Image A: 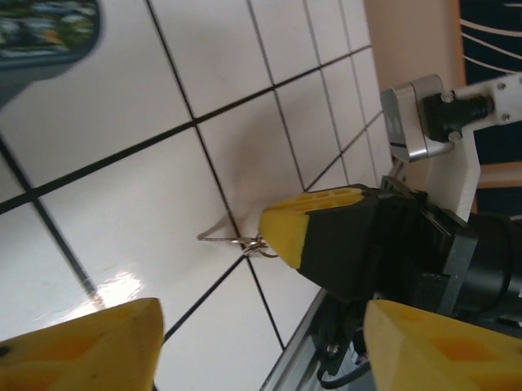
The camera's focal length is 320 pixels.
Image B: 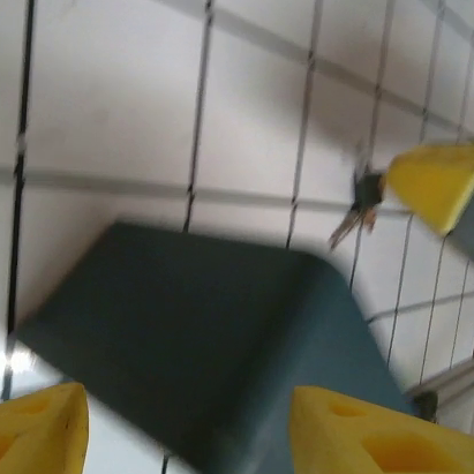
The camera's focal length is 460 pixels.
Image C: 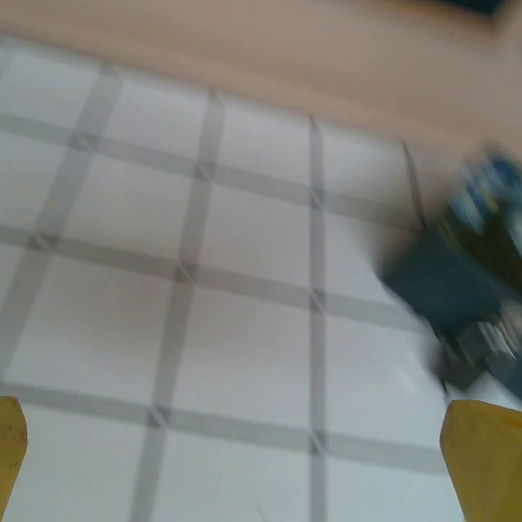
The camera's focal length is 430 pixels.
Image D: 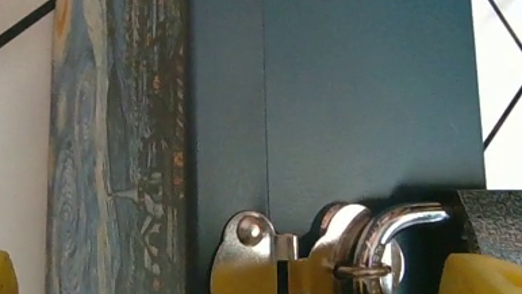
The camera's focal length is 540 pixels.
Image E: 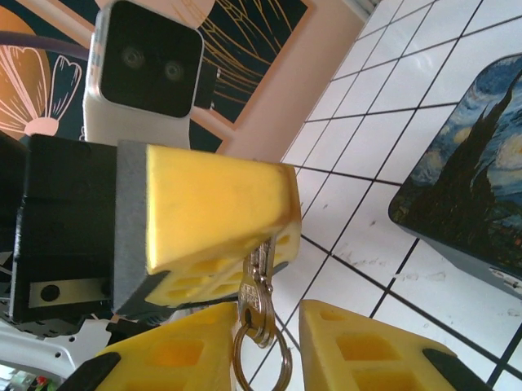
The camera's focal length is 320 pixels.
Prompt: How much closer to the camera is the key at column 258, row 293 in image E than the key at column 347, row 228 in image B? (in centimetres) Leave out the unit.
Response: 29.7

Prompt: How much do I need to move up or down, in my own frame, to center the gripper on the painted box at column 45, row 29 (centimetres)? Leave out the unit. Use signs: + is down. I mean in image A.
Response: -7.4

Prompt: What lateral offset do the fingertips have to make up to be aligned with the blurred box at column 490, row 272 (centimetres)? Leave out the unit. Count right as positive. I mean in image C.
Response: +17.0

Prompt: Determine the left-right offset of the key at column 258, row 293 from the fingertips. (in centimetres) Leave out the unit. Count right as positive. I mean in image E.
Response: -0.3

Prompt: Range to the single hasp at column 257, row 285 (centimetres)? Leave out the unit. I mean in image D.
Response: 8.6

